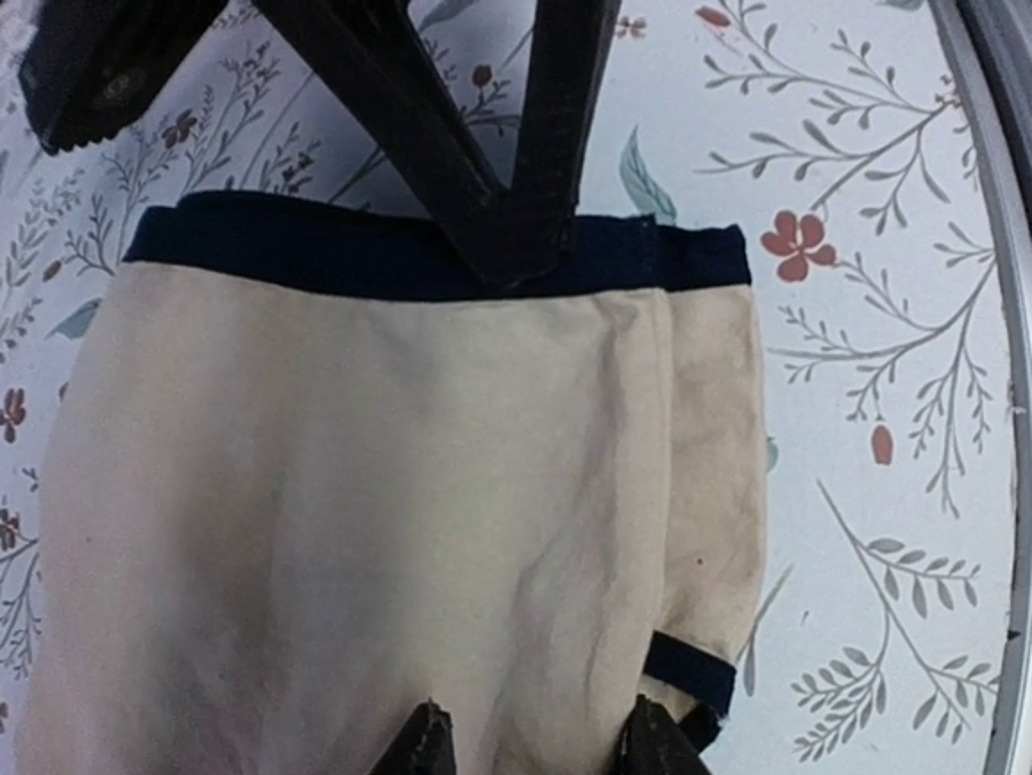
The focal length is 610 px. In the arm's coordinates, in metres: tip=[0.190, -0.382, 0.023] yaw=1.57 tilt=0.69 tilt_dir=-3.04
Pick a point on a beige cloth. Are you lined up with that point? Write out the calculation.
Beige cloth: pixel (331, 514)
Spot straight below the gripper: (542, 723)
Gap right in the image ≈ -0.043 m
Gap up in the image ≈ 0.037 m
Image right, in the arm's axes = (cos(yaw), sin(yaw)) = (cos(1.57), sin(1.57)) = (0.001, 1.000)
Image up, in the arm's axes = (-sin(yaw), cos(yaw)) = (-1.000, 0.001)
Move = gap right * image right + gap up * image up = -0.043 * (0.001, 1.000) + 0.037 * (-1.000, 0.001) = (-0.037, -0.043) m
Target = tip + move = (0.190, -0.382) + (-0.037, -0.043) = (0.153, -0.425) m
Distance to move = sqrt((-0.037)^2 + (-0.043)^2) = 0.057 m
Lined up (within 0.02 m)? 0.057 >= 0.02, so no
